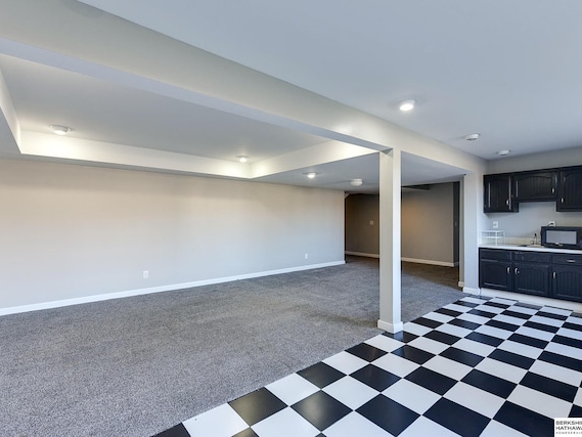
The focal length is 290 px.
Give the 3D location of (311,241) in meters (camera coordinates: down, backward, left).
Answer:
(0.58, -7.57, -0.54)

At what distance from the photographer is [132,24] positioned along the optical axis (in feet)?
5.36

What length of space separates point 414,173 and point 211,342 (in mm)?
4525

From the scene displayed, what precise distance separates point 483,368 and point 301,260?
5109 mm

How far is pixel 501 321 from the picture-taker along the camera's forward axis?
11.6ft

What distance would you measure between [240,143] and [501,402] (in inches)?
153

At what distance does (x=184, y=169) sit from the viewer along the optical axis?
4.98 m

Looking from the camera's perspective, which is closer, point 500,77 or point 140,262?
point 500,77

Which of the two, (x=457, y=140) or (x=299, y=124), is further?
(x=457, y=140)

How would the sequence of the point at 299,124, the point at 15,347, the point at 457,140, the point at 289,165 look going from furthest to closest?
1. the point at 289,165
2. the point at 457,140
3. the point at 15,347
4. the point at 299,124

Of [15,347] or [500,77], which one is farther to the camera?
[15,347]

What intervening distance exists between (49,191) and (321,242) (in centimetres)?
563

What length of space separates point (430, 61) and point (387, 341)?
2.61 metres

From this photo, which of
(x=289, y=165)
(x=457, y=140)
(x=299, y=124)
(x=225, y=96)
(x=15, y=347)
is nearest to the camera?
(x=225, y=96)

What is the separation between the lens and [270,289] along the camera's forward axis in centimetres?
537

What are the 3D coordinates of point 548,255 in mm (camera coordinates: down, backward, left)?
(532, -4097, -3738)

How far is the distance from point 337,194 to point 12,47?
7323 millimetres

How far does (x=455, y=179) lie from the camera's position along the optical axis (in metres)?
6.27

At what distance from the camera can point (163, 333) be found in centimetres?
337

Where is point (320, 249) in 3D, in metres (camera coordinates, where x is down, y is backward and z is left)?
(0.82, -7.77, -0.80)

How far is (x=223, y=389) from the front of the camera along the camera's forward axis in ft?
7.41

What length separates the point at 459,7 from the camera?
1458mm

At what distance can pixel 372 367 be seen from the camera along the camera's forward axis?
2.51 m
